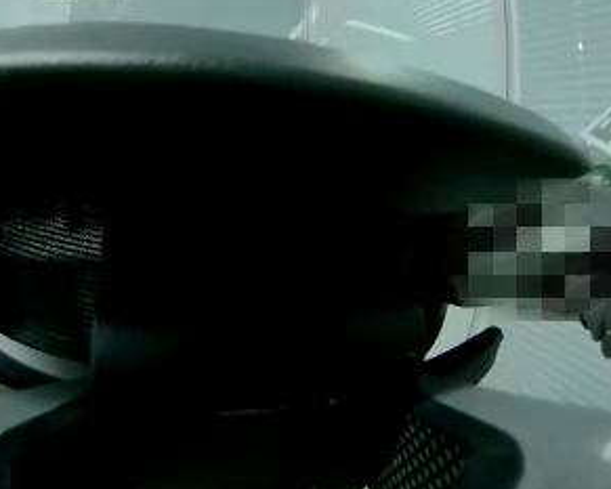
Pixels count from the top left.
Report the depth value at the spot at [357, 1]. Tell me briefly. Close to 1.10 meters.
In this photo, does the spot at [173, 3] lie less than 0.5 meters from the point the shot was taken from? no
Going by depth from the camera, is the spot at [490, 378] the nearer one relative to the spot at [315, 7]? yes
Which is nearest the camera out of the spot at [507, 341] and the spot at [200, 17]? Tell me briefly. The spot at [507, 341] is in front.
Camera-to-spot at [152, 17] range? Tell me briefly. Roughly 1.23 meters.
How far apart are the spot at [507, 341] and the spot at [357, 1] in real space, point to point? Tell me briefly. Best guess: 1.30 meters.
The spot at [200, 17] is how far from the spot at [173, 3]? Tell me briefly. Straight line: 0.16 meters.
